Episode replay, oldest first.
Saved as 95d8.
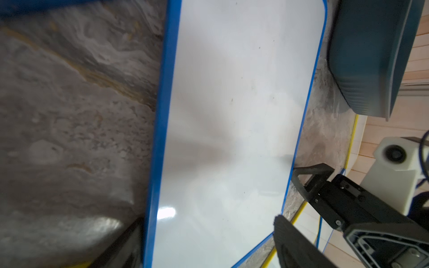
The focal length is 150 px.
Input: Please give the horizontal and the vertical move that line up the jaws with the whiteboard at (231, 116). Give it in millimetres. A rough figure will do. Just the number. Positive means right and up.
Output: [17, 48]
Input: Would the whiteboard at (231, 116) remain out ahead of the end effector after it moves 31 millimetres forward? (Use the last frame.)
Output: Yes
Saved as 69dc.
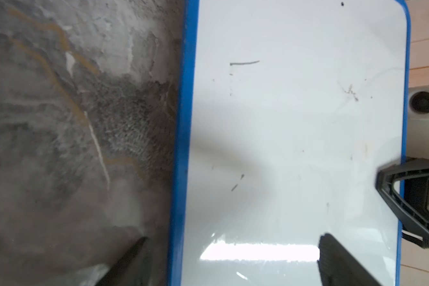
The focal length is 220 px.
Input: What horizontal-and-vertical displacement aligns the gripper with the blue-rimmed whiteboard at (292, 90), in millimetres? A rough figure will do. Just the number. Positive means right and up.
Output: [37, 41]
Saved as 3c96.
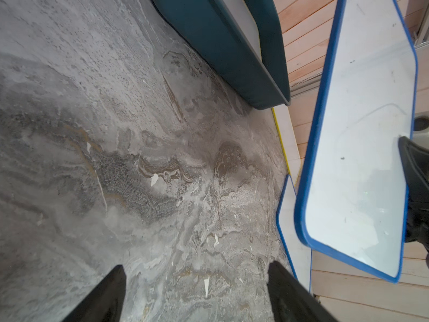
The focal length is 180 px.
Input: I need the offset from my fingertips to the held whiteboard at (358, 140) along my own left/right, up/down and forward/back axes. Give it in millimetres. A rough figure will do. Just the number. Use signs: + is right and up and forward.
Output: [142, 35, 90]
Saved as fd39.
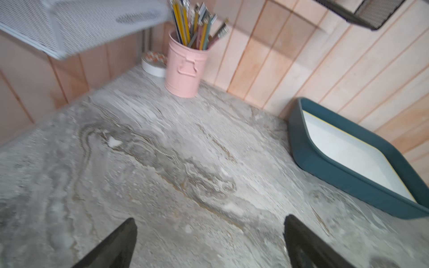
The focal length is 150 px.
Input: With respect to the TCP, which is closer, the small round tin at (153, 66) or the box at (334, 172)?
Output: box
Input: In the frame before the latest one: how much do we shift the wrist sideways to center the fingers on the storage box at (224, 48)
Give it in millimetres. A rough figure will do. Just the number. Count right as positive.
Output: 35
